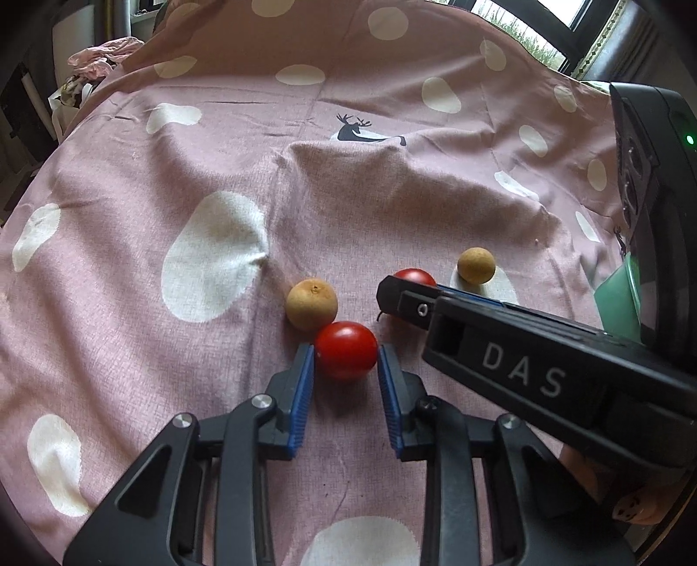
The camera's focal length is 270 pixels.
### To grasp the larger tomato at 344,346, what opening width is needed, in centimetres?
About 2.7 cm

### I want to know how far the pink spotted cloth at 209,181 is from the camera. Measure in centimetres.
About 12.8 cm

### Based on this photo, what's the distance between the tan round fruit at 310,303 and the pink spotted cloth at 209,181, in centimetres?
About 9.1 cm

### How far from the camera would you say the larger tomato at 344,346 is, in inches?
About 4.3 in

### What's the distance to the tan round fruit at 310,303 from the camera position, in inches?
About 4.8 in

